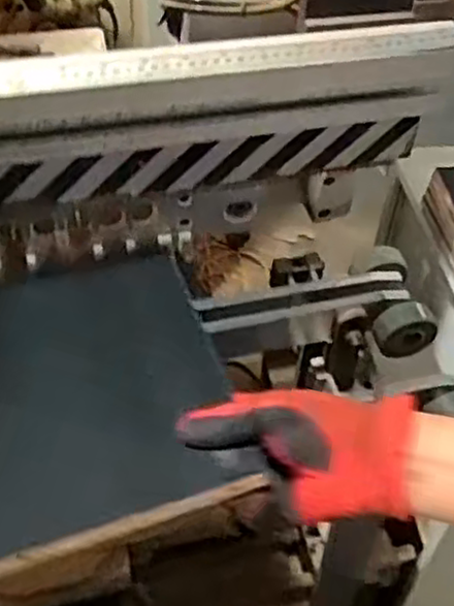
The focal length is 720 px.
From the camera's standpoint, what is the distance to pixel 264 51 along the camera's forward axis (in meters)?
0.556

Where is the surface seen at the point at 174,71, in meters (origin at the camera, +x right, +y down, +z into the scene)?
(-0.041, -0.181, 0.545)

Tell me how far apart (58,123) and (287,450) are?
295mm

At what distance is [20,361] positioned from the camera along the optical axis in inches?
26.82

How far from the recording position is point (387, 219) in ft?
3.634

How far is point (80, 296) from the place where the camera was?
68.2cm

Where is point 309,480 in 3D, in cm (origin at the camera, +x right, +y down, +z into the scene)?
(5.5, 11.1, 51.2)

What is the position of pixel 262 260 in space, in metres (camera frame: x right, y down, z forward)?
(0.096, -0.122, 1.951)

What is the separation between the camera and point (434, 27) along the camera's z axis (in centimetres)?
58.1

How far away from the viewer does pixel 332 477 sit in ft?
1.663

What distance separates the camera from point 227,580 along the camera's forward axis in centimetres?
95.3

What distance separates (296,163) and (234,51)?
0.454 ft

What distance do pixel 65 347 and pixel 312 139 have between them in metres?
0.292

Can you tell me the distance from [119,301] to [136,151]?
0.504 feet

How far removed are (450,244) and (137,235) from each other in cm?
34.8

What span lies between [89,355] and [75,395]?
38 millimetres

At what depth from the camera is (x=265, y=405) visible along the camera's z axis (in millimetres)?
506

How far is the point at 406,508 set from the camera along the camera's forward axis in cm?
49.5
